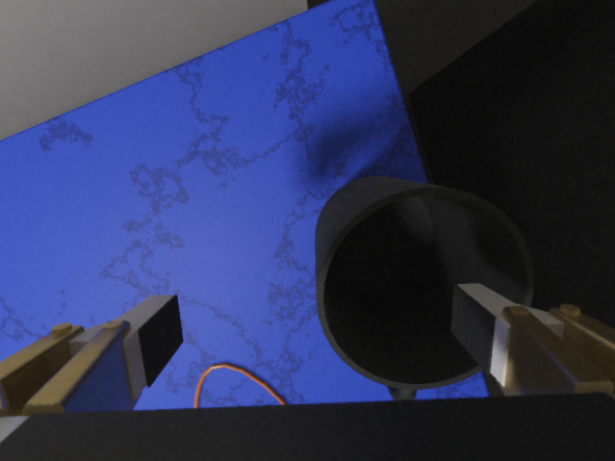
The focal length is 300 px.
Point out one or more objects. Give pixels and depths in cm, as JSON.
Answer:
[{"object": "mug", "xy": [410, 277], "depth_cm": 22.8}]

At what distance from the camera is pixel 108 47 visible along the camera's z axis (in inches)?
16.90

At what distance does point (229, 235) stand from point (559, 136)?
54.5 cm

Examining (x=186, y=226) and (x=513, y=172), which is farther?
(x=513, y=172)

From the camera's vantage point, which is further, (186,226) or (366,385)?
(366,385)

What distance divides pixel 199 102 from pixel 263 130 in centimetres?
4.7

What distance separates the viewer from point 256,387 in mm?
255

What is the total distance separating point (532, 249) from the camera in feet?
2.13

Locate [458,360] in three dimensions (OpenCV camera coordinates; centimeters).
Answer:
(7.0, 6.1, 14.0)

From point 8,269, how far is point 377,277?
0.917ft

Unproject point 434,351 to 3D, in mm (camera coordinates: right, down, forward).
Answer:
(64, 61, 152)

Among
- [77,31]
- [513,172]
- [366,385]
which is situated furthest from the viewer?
[513,172]

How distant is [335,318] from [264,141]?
0.13m

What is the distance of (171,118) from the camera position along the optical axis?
8.26 inches

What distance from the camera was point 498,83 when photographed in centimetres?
56.8

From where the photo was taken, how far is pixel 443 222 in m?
0.20

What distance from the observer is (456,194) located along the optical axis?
0.12 meters

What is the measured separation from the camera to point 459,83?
0.70m
